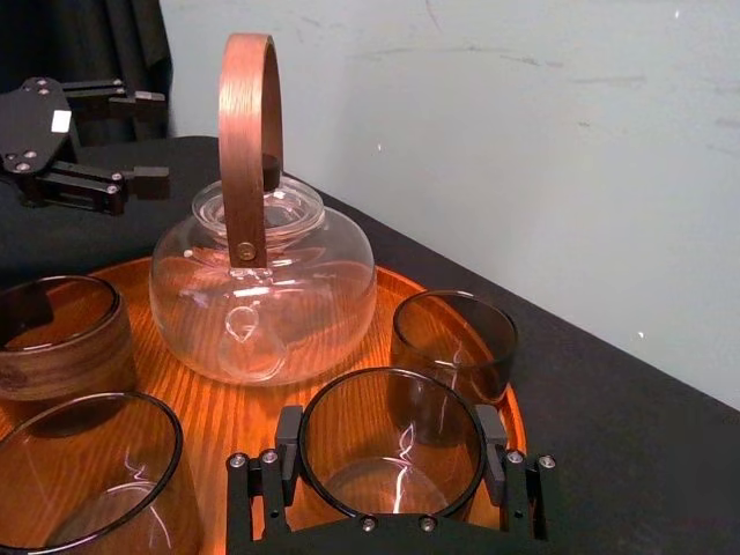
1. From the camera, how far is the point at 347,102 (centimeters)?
48.5 cm
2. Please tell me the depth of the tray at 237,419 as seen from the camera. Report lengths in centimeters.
24.9 cm
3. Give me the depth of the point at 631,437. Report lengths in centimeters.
25.6 cm
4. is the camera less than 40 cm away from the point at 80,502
yes
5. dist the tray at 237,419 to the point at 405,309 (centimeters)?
11.0 cm
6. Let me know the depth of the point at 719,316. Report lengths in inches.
11.0 in
